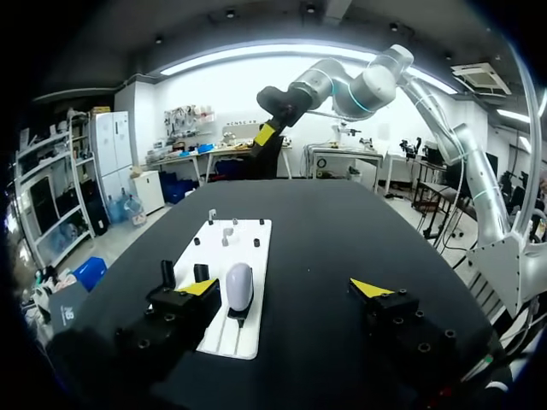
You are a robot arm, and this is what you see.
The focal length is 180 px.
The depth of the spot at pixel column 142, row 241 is 33 cm.
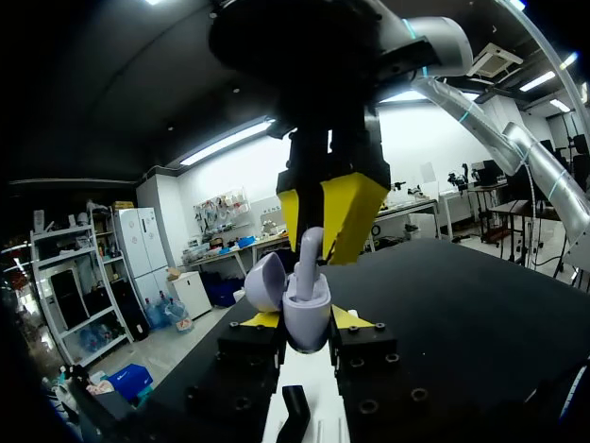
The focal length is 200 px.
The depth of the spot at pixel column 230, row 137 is 285 cm.
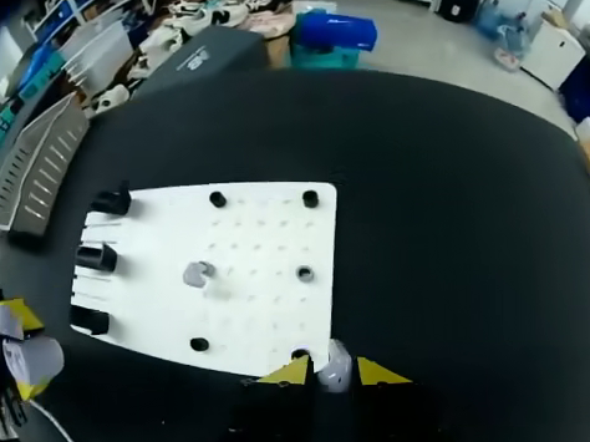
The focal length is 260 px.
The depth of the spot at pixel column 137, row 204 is 24 cm.
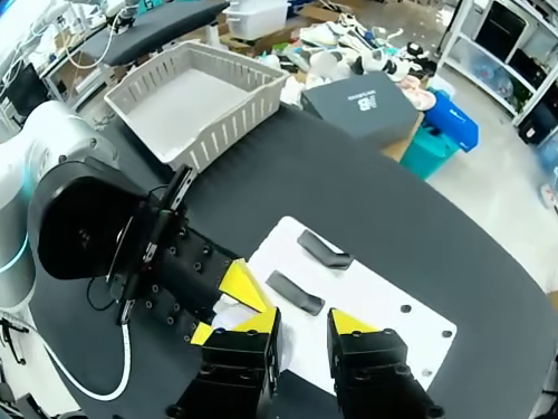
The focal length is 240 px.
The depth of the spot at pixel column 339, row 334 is 8 cm.
